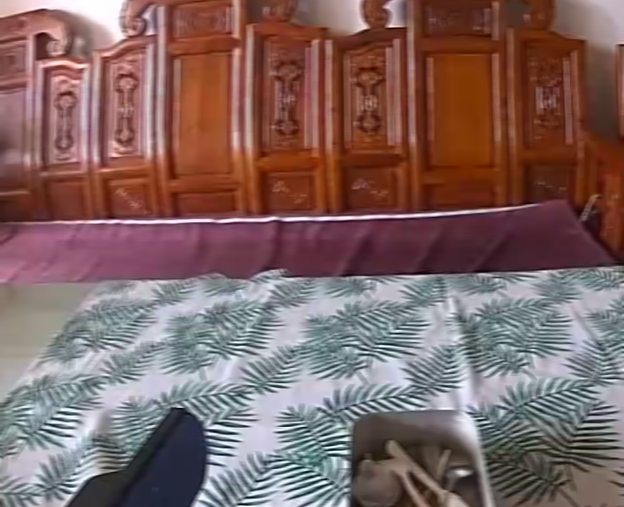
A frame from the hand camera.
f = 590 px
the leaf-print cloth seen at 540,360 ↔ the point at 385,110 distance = 97.8 centimeters
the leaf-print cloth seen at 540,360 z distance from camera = 69.8 centimeters
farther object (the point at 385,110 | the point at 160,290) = the point at 385,110
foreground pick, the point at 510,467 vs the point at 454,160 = the point at 510,467
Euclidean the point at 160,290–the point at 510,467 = 64.2 centimeters
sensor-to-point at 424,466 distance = 54.8 centimeters
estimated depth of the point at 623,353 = 68.5 centimeters
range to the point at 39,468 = 58.7 centimeters
